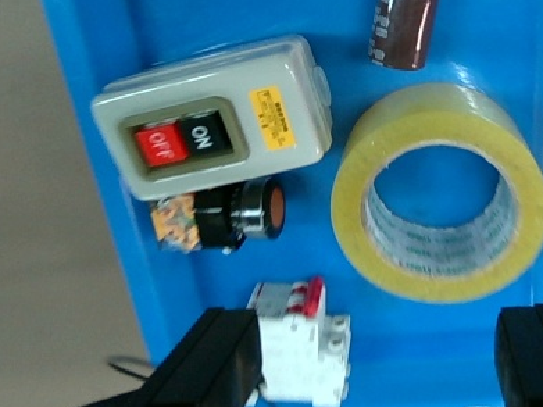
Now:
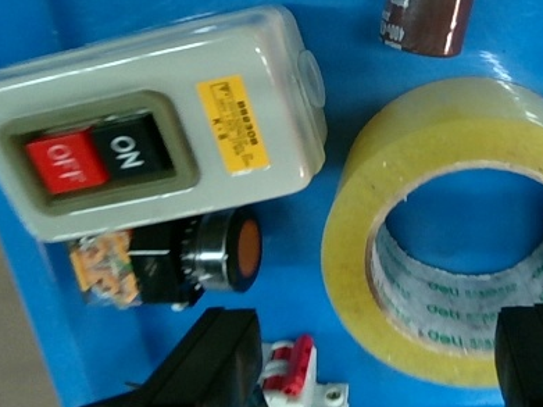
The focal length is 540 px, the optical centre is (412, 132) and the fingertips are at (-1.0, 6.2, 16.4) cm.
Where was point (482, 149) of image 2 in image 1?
[438, 132]
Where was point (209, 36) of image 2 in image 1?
[255, 60]
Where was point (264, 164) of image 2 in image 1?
[292, 144]
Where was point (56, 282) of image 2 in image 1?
[139, 233]
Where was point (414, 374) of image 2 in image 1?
[396, 293]
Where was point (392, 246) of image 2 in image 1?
[380, 206]
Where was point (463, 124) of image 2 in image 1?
[425, 115]
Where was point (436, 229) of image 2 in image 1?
[408, 187]
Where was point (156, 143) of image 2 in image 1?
[221, 131]
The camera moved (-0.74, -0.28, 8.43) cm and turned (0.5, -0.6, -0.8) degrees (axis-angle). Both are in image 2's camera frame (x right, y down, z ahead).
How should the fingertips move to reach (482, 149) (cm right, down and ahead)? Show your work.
Same point in image 1: (438, 132)
Lens distortion: small
Corrected for the turn = (438, 132) rotated by (-0.5, 0.6, 0.8) degrees = (444, 137)
Disparity in x = 444 − 482 = -38 px
Pixels from centre = 444 − 412 = 32 px
Depth = (focal length × move right − pixels from centre × move ahead) ÷ disparity = (540 × (-0.74) − 32 × 8.43) ÷ (-38) = (-399.6 − 269.76) ÷ (-38) = -669.36 ÷ (-38) = 17.6 cm
Right of the camera = (x − centre x) × depth ÷ focal length = (482 − 412) × 17.6 ÷ 540 = 2.3 cm
Down from the camera = (y − centre y) × depth ÷ focal length = (149 − 132) × 17.6 ÷ 540 = 0.6 cm
From the fingertips = (right, down, depth) − fingertips = (2.3, 0.6, 17.6) − (-1.0, 6.2, 16.4) = (3.3, -5.6, 1.2) cm
If I closed now, would that point be between the fingertips? no
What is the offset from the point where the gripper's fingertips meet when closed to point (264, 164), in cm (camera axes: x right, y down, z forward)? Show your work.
Same point in image 1: (292, 144)
Lens distortion: small
Corrected for the turn = (292, 144) rotated by (-0.5, 0.6, 0.8) degrees = (298, 147)
Disparity in x = 298 − 264 = 34 px
Pixels from centre = 298 − 412 = -114 px
Depth = (focal length × move right − pixels from centre × move ahead) ÷ disparity = (540 × (-0.74) − (-114) × 8.43) ÷ 34 = (-399.6 − (-961.02)) ÷ 34 = 561.42 ÷ 34 = 16.5 cm
Right of the camera = (x − centre x) × depth ÷ focal length = (264 − 412) × 16.5 ÷ 540 = -4.5 cm
Down from the camera = (y − centre y) × depth ÷ focal length = (164 − 132) × 16.5 ÷ 540 = 1.0 cm
From the fingertips = (right, down, depth) − fingertips = (-4.5, 1.0, 16.5) − (-1.0, 6.2, 16.4) = (-3.5, -5.2, 0.1) cm
If I closed now, would that point be between the fingertips? no
